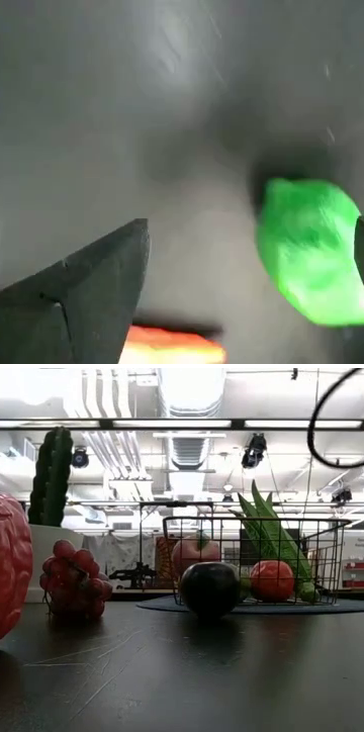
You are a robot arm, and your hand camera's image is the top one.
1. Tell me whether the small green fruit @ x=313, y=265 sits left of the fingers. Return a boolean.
False
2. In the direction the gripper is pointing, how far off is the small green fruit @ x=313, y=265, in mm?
14 millimetres.
